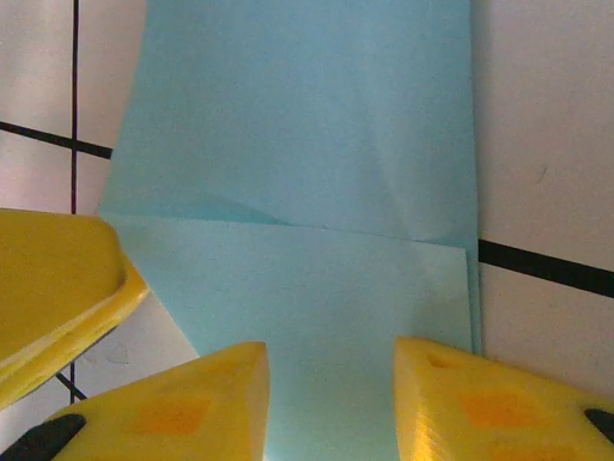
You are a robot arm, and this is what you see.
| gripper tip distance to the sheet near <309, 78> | 0.060 m |
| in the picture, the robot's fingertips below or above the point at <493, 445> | above |
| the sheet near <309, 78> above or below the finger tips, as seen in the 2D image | above |
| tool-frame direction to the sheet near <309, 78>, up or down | up |
